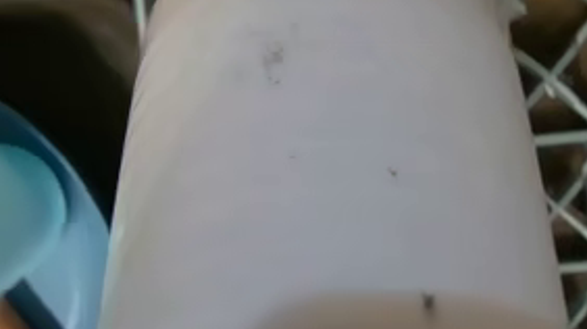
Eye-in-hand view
**Is the spot at pixel (136, 286) nearer than 10 centimetres to the camera or not? (yes/no)**
yes

**Please tell me the depth of the spot at pixel (209, 76) as seen from the camera. Say it as you would aloud.**
nine centimetres

**which one is more distant the spot at pixel (65, 294) or the spot at pixel (227, 182)**
the spot at pixel (65, 294)

**Give the range difference of the spot at pixel (400, 36) relative to the spot at pixel (227, 325). Say it as you would aloud.**
three centimetres

